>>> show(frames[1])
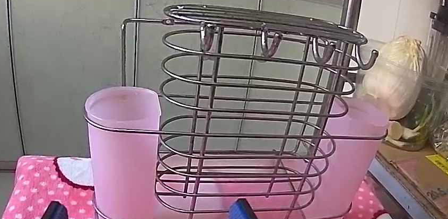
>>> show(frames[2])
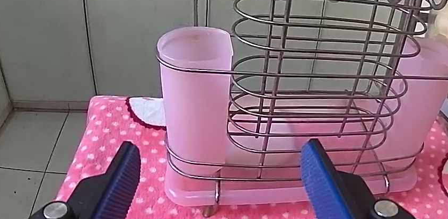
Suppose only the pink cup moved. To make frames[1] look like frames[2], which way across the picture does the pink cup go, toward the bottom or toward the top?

Toward the top.

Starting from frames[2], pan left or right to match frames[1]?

Right.

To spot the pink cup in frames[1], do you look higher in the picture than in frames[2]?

No.

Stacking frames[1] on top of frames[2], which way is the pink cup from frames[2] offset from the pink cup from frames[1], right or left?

Right.

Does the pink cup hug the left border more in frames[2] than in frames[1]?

No.

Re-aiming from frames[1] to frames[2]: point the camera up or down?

Down.

